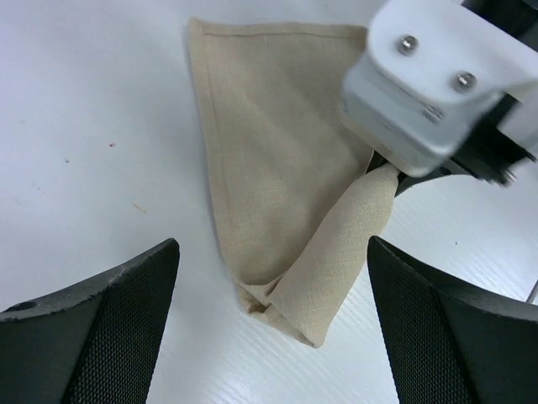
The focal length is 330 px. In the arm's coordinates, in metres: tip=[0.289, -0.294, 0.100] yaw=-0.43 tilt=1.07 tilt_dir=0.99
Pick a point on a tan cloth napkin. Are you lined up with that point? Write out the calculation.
Tan cloth napkin: at (298, 206)
Going straight down, the gripper lands at: (239, 250)
Error right in the image ~ 0.044 m
Error up in the image ~ 0.033 m
Image right, in the arm's axes = (cos(yaw), sin(yaw)) = (cos(-0.43), sin(-0.43)) = (0.909, -0.417)
Image up, in the arm's axes = (-sin(yaw), cos(yaw)) = (0.417, 0.909)
Move = error right * image right + error up * image up = 0.044 * (0.909, -0.417) + 0.033 * (0.417, 0.909) = (0.054, 0.012) m
Target = tip + move = (0.289, -0.294) + (0.054, 0.012) = (0.343, -0.282) m
Distance to move = sqrt(0.054**2 + 0.012**2) = 0.055 m
Lined up (within 0.02 m)? 0.055 >= 0.02, so no
